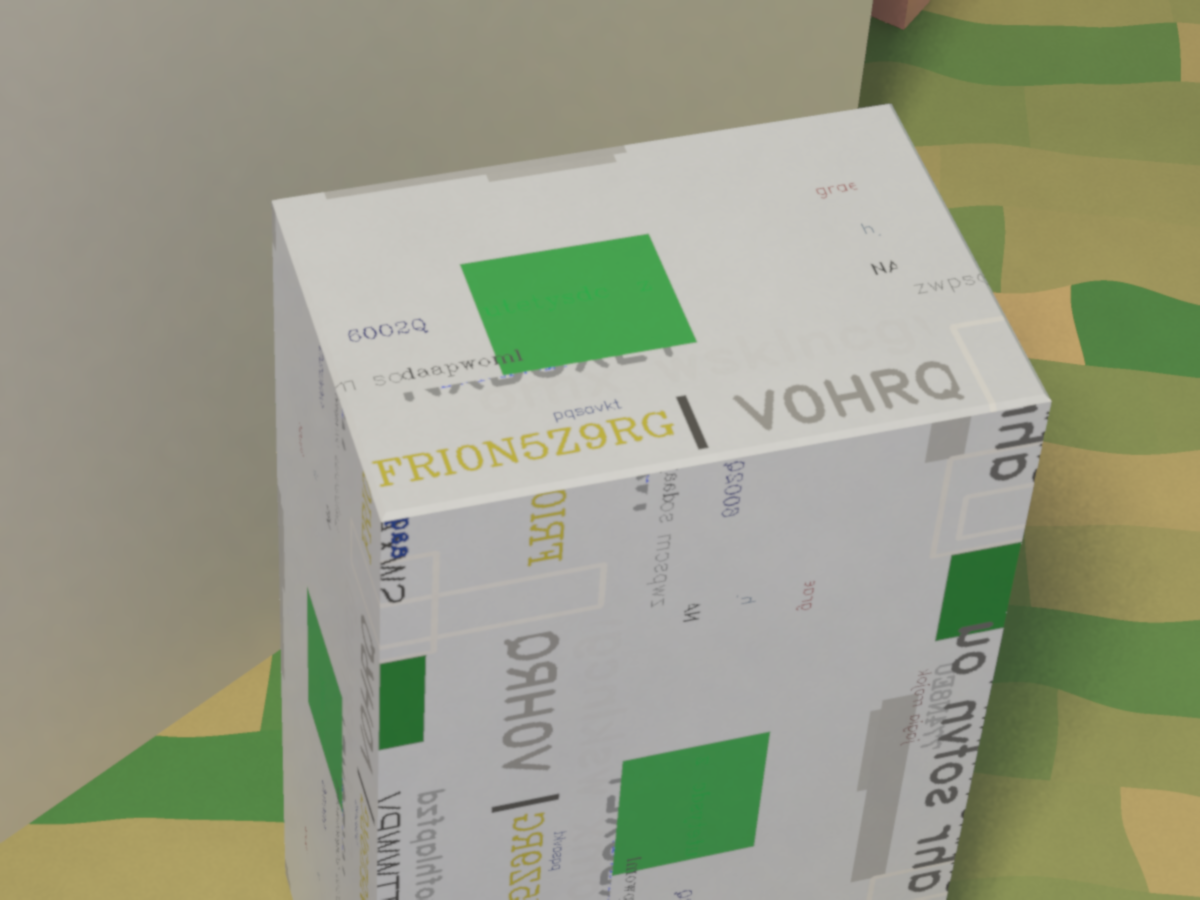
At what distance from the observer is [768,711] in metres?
0.490

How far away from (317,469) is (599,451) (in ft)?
0.169

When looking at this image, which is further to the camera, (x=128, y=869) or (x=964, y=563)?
(x=128, y=869)

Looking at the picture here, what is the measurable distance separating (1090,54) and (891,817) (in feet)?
0.942

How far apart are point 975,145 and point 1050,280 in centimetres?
4.3

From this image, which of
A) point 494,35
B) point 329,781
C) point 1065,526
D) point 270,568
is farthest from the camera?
point 1065,526

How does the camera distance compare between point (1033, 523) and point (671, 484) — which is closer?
point (671, 484)

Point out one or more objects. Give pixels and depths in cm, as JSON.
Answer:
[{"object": "box", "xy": [643, 522], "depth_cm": 45.2}]

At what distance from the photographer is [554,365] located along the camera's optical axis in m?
0.457

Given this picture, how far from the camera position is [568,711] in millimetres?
476

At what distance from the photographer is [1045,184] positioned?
0.727 metres

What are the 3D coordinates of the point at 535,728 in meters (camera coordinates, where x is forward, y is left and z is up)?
(0.477, 0.009, -0.039)

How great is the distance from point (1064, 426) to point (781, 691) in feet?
0.671

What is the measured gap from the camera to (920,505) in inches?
18.36

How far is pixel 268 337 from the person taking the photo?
56.7cm

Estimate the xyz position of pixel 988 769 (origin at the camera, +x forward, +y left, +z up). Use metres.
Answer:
(0.615, -0.070, -0.058)

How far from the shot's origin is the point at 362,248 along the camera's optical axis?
1.545 feet

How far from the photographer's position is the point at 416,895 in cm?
49.7
